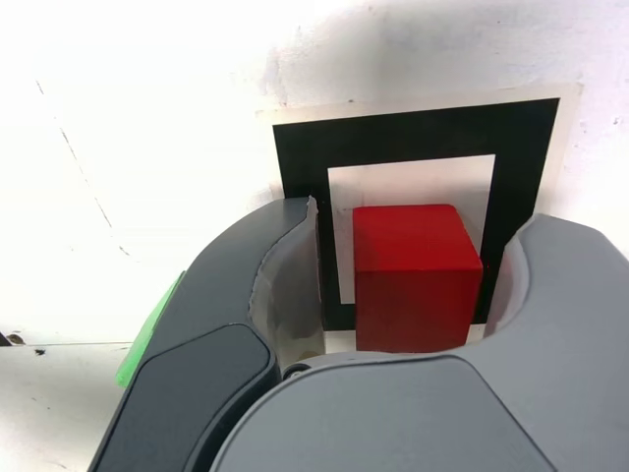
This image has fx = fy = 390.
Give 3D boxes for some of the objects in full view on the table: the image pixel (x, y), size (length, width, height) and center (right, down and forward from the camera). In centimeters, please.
red cube: [419, 269]; [3.9, 3.7, 4.1]; [3.4, 1.3, 14.4] cm

